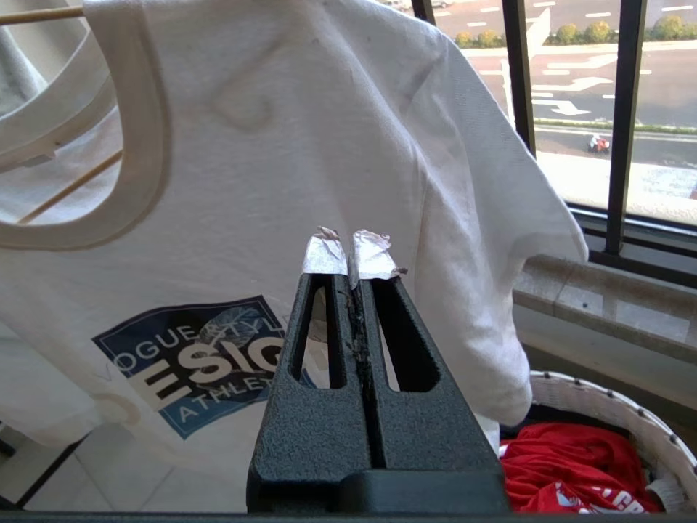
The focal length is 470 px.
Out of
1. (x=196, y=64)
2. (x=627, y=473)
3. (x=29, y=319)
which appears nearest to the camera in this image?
(x=196, y=64)

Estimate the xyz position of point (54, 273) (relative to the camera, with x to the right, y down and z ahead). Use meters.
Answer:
(-0.173, 0.007, 0.262)

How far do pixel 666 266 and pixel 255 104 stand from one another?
2.362 ft

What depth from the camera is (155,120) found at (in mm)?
219

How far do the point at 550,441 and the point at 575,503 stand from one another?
0.277 ft

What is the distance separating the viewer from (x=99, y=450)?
1.222m

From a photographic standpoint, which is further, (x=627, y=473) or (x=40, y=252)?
(x=627, y=473)

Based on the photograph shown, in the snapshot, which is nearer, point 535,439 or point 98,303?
point 98,303

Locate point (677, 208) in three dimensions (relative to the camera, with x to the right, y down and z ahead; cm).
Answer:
(50.2, -8.1, 76.2)

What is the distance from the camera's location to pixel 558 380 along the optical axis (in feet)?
2.221

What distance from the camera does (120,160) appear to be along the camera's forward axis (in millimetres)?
241

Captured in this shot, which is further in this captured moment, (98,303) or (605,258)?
(605,258)

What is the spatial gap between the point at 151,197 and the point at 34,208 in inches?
2.61

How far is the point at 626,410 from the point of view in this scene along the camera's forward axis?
627mm

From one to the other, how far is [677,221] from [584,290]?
16.7 cm

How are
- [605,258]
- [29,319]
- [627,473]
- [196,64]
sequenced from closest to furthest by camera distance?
[196,64] → [29,319] → [627,473] → [605,258]

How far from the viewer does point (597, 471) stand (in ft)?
1.973

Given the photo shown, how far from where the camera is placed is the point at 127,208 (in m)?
0.245

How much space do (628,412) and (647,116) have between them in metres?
0.400

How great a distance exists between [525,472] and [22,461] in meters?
1.374

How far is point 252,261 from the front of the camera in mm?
272

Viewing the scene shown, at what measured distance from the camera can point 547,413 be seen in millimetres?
707

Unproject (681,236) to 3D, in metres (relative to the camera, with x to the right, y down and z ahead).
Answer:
(0.501, -0.038, 0.752)
